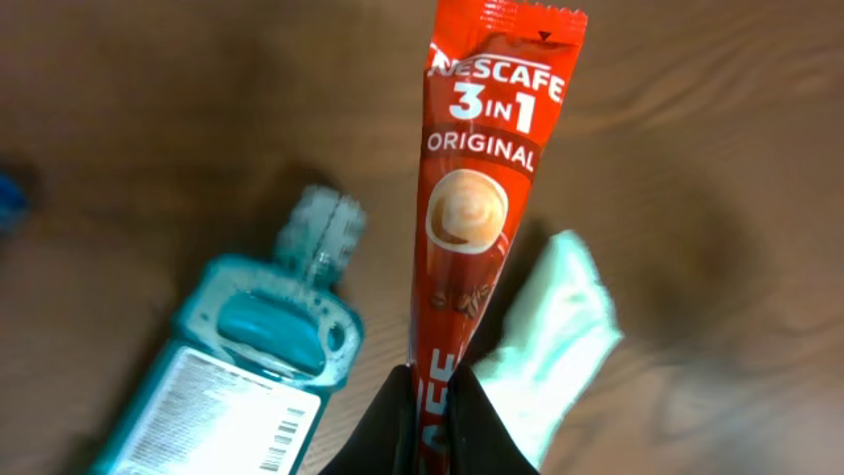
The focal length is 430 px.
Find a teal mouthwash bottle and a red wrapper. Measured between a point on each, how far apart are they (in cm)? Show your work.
Teal mouthwash bottle: pixel (256, 358), depth: about 17.8 cm
Red wrapper: pixel (508, 70), depth: about 7.5 cm
Gap in the image plane: about 11.6 cm
Depth gap = 17.8 - 7.5 = 10.3 cm
Straight-line distance = sqrt(gap in the image plane^2 + depth gap^2) = sqrt(11.6^2 + 10.3^2) = 15.5 cm
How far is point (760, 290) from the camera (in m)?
0.364
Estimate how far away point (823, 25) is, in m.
0.480
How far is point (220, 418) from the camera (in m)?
0.175
